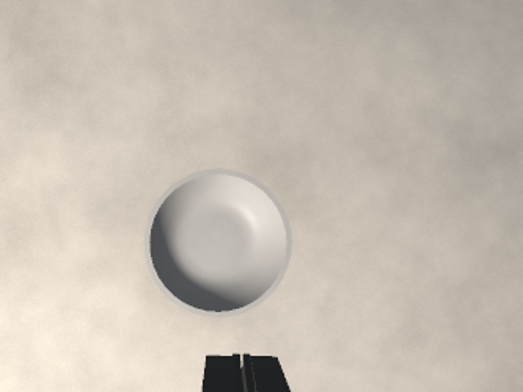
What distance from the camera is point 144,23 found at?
0.363 meters

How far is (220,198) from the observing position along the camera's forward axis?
359 mm

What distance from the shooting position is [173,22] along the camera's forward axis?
14.40 inches

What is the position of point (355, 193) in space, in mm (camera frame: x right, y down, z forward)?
(54, -1, 379)

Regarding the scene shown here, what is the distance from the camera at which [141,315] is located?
354 millimetres

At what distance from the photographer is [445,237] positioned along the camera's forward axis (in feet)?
1.269

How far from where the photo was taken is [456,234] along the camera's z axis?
1.273 feet

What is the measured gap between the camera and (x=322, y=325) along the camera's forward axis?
14.63 inches

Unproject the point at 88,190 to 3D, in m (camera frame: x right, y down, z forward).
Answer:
(-0.096, -0.003, 0.353)

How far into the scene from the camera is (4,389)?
0.340 meters

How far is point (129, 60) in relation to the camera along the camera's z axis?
1.182 ft
